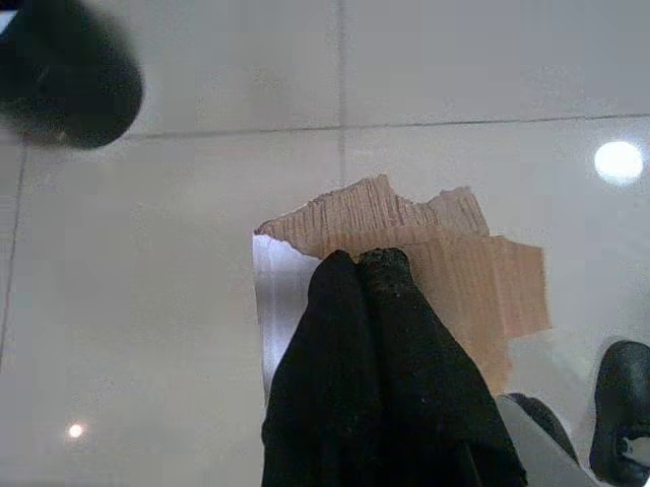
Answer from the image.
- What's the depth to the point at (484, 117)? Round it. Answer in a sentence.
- The depth is 61 cm.
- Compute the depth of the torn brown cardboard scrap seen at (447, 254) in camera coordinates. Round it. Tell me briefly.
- Roughly 12 cm.
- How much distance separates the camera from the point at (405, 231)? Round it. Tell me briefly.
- Approximately 12 cm.
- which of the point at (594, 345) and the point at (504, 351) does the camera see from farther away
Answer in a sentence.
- The farther one is the point at (594, 345).
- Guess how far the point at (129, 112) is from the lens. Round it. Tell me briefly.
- 67 cm, roughly.
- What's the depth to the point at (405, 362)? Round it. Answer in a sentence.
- I'd say 6 cm.
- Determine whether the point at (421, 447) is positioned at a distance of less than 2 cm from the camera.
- No.
